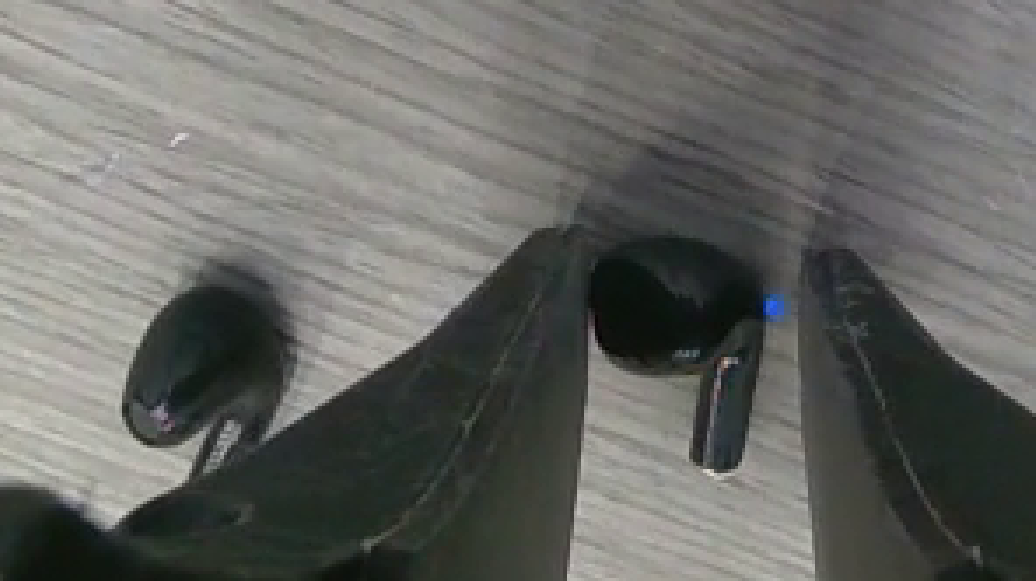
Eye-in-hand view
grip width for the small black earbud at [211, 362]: 1.7 cm
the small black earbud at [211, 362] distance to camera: 14.9 cm
